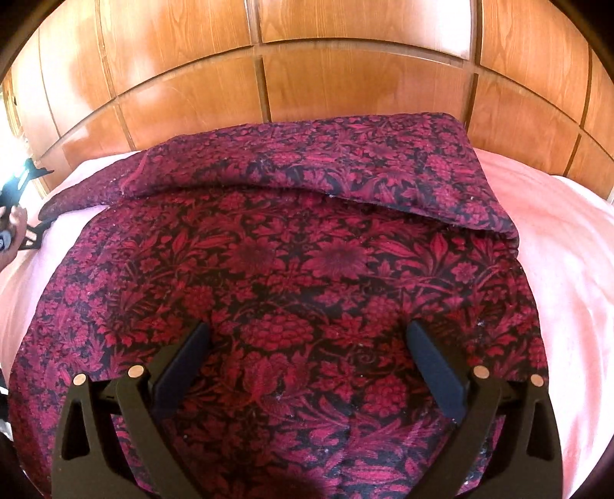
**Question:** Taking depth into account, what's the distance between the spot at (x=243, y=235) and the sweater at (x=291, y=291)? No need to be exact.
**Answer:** 58 millimetres

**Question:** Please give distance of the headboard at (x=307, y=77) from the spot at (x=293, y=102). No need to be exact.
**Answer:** 55 millimetres

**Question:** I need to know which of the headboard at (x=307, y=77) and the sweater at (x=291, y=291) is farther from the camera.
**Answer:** the headboard

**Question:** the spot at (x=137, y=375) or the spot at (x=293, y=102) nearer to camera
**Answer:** the spot at (x=137, y=375)

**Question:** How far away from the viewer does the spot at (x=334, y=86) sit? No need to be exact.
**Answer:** 319 millimetres

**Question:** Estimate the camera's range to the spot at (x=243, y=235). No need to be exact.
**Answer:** 160 millimetres

